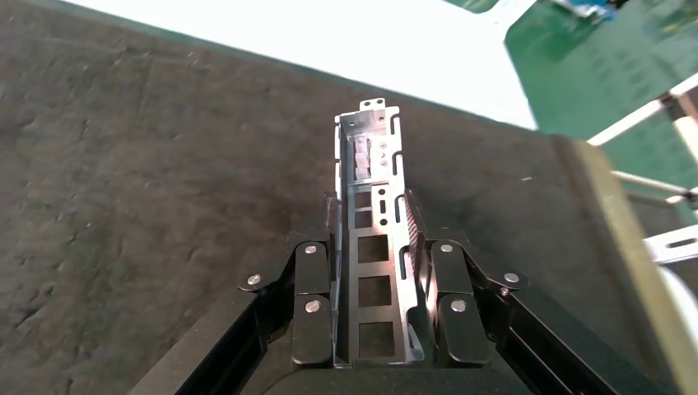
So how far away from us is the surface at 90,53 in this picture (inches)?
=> 7.3 in
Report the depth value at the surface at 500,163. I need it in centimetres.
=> 28.8 cm
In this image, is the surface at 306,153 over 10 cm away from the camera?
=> Yes
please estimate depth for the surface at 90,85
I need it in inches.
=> 7.1 in
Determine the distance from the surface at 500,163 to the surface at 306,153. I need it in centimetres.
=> 16.4 cm
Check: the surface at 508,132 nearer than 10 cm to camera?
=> No
